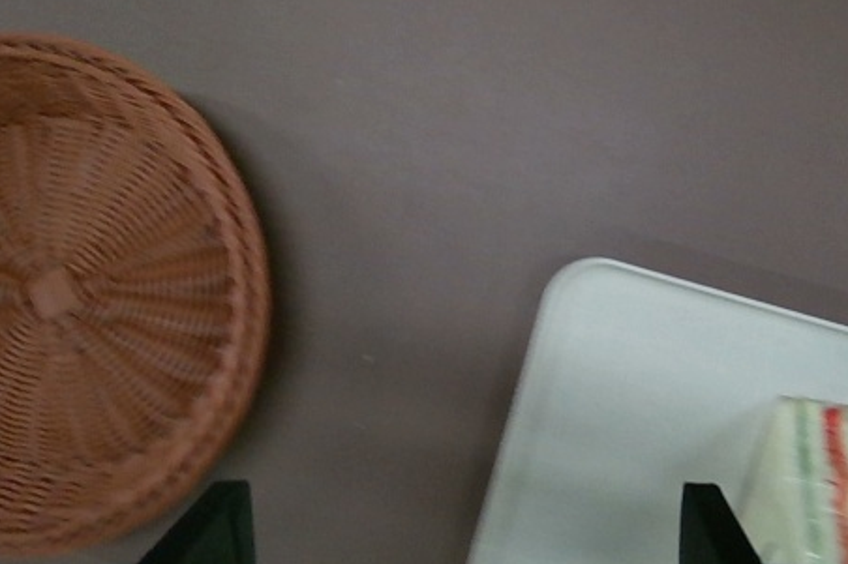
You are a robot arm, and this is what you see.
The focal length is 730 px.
What planar nudge makes the fingers point straight at the sandwich near (820, 503) in centimeters?
Right 16.2 centimetres and down 10.4 centimetres
how far is the tray near (635, 420) off the gripper centerline, left or right in centimeters?
Right 8.0 centimetres
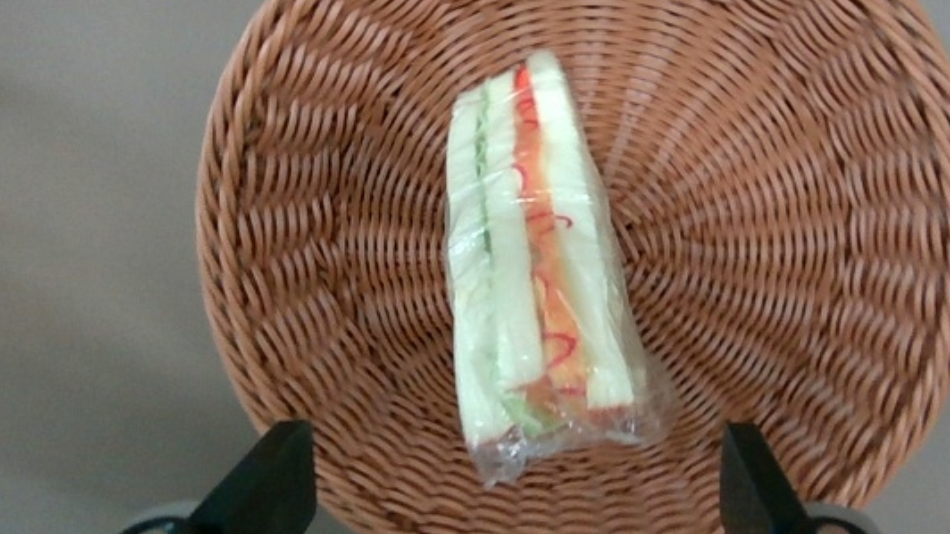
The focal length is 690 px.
What planar nudge makes the fingers point straight at the sandwich in centimeters?
Right 0.1 centimetres and up 2.6 centimetres
how far is the basket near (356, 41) off the gripper centerline, left or right in centimeters?
Left 7.3 centimetres
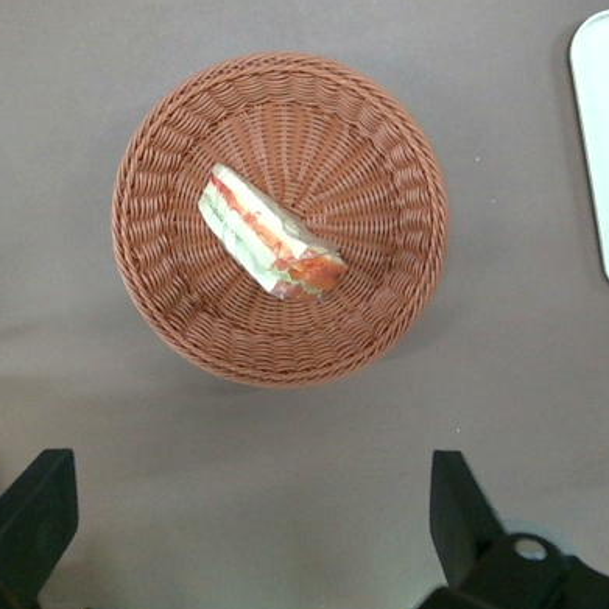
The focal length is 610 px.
how far is the round wicker basket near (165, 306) off the gripper centerline, left or right in centimeters?
Left 11.2 centimetres
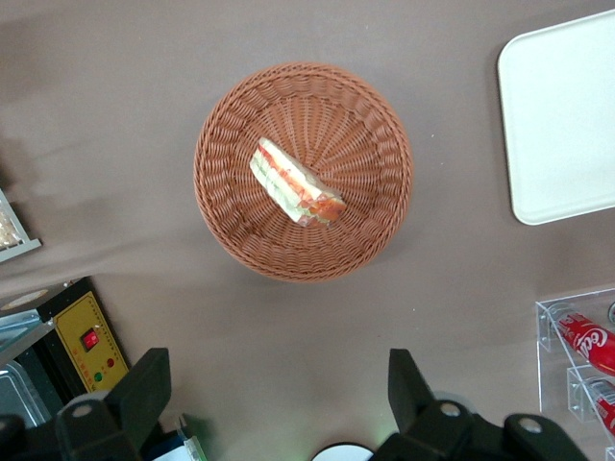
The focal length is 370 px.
how far is the round wicker basket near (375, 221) off the gripper centerline, left or right in centimeters?
Right 10.8 centimetres
